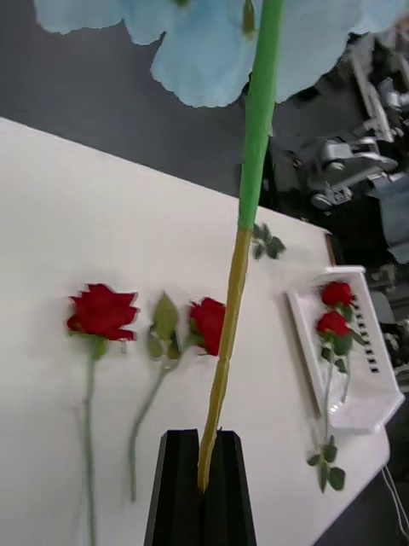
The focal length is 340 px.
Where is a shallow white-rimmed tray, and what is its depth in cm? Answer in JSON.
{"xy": [374, 393], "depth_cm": 88.9}
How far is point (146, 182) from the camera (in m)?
0.600
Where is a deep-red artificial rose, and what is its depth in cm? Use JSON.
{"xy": [336, 322], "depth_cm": 83.2}
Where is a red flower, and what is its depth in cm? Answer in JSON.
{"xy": [101, 310], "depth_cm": 39.4}
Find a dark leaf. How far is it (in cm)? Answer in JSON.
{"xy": [336, 479], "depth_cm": 74.0}
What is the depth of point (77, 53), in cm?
159.8
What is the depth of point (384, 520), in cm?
236.2
